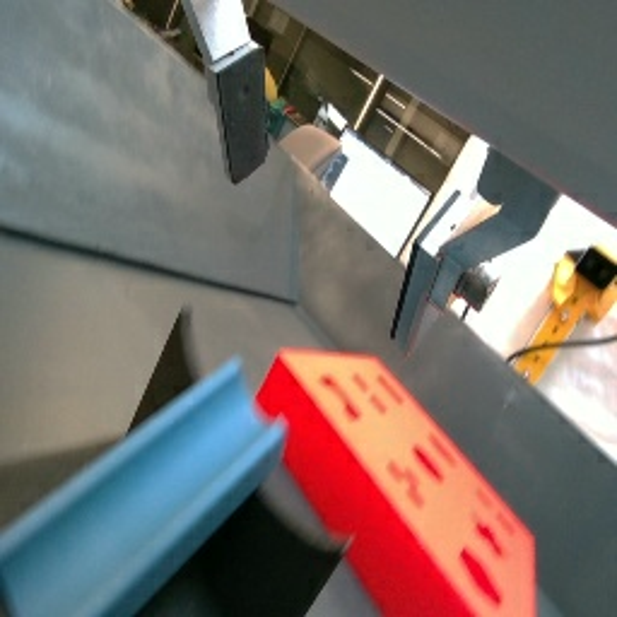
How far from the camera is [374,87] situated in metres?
3.922

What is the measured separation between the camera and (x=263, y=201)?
0.588 m

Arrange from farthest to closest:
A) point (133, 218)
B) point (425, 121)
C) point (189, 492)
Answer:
point (425, 121) → point (133, 218) → point (189, 492)

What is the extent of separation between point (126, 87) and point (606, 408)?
28.55 inches

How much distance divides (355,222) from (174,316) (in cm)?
36.6

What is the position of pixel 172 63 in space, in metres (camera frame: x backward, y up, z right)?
(-0.447, 0.220, -0.155)

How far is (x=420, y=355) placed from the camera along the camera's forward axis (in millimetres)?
560

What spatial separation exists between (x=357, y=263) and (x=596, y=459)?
0.370 metres

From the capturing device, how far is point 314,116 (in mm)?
4050

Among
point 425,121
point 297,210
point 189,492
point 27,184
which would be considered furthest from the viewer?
point 425,121

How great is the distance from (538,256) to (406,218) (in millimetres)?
1717

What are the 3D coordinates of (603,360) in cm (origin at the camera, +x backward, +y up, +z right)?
(-57.4, -6.0, 46.6)

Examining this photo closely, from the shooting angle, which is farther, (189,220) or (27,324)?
(189,220)

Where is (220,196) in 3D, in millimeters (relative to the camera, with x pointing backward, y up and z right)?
(-497, 111, -107)

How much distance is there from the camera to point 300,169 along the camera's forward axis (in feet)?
2.253

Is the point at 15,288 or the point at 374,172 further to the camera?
the point at 374,172

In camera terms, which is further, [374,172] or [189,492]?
[374,172]

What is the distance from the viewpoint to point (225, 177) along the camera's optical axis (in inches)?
20.10

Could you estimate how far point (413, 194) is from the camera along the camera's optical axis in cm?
223.5

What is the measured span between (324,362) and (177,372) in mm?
192

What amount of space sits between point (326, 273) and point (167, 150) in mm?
303

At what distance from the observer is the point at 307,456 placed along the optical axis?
0.964ft

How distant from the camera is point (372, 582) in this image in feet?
0.853
